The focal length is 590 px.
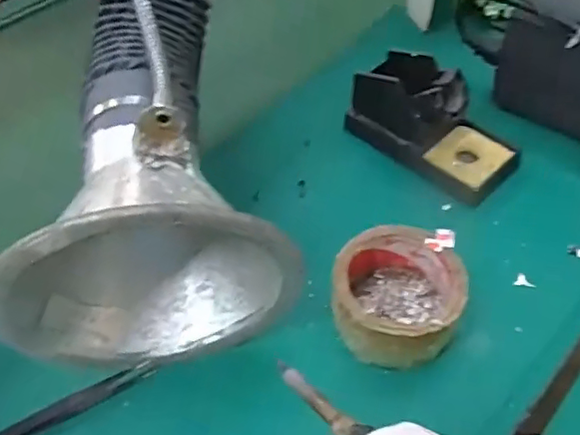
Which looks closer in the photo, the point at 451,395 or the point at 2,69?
the point at 451,395

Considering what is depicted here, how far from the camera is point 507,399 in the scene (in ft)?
1.239

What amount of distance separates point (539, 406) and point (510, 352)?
4.0 cm

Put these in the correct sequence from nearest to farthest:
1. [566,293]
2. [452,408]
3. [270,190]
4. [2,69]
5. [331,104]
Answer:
[452,408] < [566,293] < [270,190] < [331,104] < [2,69]

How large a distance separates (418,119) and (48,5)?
59.8 cm

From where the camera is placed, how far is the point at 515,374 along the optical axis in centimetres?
38.9

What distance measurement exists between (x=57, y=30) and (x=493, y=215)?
0.630 metres

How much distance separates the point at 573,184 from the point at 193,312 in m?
0.332

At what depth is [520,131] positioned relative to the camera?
21.30 inches

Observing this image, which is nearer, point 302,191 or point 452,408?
point 452,408

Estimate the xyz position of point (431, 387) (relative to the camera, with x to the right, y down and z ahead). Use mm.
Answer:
(96, 115, 390)

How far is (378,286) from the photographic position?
435 millimetres

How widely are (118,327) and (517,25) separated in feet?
1.331

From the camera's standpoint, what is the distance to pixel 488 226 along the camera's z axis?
1.550 ft

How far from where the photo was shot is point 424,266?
0.432 metres

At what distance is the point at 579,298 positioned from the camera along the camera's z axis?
422 millimetres

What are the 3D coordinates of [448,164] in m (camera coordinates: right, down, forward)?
(0.135, -0.046, 0.493)

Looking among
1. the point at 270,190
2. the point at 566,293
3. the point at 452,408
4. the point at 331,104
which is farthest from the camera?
the point at 331,104

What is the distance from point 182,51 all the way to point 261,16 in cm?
32.7

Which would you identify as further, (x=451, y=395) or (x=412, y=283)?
(x=412, y=283)

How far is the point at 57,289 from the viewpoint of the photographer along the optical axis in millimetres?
361

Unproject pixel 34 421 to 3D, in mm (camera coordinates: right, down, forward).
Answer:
(-166, 133, 392)

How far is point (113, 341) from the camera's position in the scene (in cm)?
39.9
